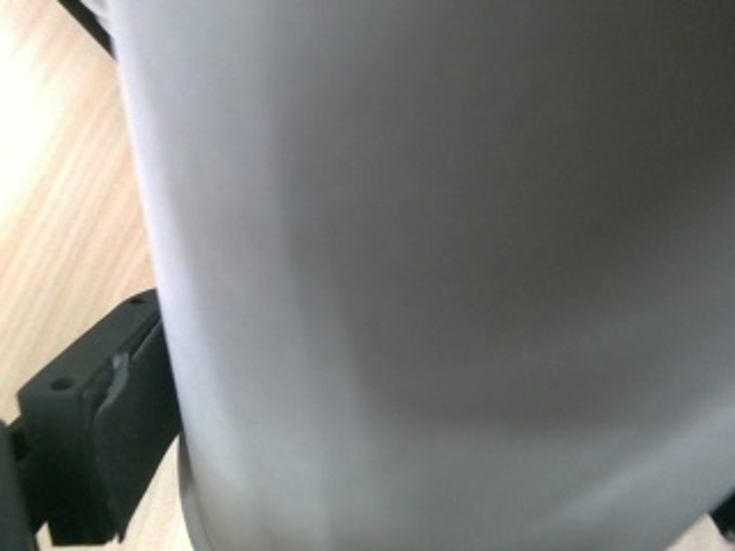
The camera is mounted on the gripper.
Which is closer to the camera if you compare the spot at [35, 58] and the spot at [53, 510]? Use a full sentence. Of the spot at [53, 510] and the spot at [35, 58], the one nearer the lens is the spot at [53, 510].
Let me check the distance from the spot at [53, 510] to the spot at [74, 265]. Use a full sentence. The spot at [53, 510] and the spot at [74, 265] are 17.7cm apart.
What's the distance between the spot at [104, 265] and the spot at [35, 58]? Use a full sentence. The distance of the spot at [104, 265] from the spot at [35, 58] is about 11.7cm.
